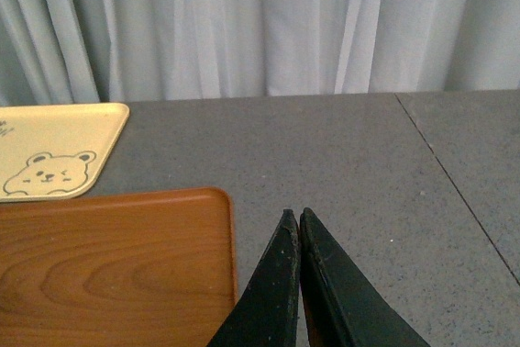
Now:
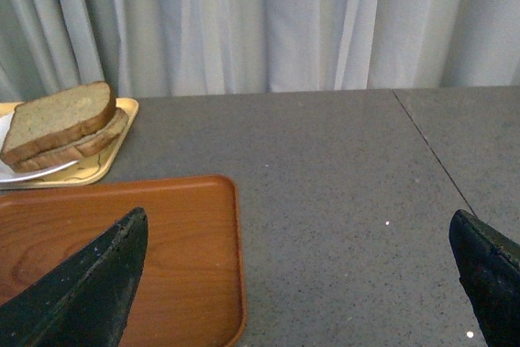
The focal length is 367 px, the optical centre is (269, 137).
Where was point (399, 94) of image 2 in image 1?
[402, 98]
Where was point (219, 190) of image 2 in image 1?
[213, 204]
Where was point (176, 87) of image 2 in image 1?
[169, 90]
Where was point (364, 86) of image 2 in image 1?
[366, 90]
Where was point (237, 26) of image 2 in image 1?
[234, 28]
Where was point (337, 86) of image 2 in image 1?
[337, 90]
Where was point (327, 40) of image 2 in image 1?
[328, 43]
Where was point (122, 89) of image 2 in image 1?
[113, 93]
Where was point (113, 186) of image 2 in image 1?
[100, 200]
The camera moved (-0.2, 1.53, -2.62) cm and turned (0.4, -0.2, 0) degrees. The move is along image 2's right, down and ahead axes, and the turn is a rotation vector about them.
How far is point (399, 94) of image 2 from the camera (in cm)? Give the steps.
In image 1: (402, 98)
Lens distortion: small
With the camera's turn undone = (402, 98) rotated by (-0.4, 0.2, 0) degrees = (403, 101)
Shift in y = 101 - 94 = 7 px, too small to triangulate
Estimated depth ≈ 68.6 cm
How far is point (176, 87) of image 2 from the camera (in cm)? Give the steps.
In image 1: (169, 90)
Lens distortion: small
With the camera's turn undone = (169, 90) rotated by (-0.4, 0.2, 0) degrees = (170, 93)
Shift in x = 170 - 176 = -6 px, too small to triangulate
Estimated depth ≈ 67.7 cm
